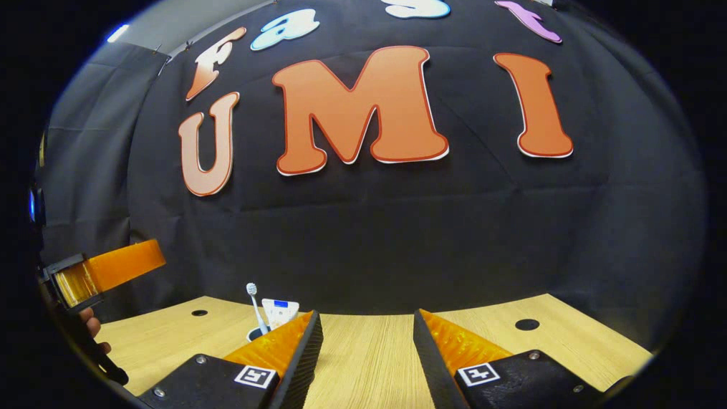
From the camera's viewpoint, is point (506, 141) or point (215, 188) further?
point (215, 188)

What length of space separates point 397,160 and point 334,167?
125 mm

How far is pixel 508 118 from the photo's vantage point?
0.376 m

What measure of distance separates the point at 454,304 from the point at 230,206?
2.001 feet

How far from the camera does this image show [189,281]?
24.08 inches

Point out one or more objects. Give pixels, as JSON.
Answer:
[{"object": "wooden desktop", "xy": [369, 398]}]

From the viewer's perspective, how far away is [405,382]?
236 millimetres

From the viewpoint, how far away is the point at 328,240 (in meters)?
0.485

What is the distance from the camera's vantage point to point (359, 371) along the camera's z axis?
0.915ft

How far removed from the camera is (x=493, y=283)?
1.421 feet

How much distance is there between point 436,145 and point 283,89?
36.3 centimetres

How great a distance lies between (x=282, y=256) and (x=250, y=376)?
19.05 inches

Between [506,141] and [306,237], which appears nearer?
[506,141]

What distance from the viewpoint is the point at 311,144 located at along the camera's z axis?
45.4cm

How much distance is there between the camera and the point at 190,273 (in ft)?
1.974

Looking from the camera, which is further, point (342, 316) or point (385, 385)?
point (342, 316)

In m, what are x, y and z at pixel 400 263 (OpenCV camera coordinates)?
(0.079, 0.142, 0.466)

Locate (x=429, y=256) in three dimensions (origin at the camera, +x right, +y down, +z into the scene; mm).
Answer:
(138, 122, 453)
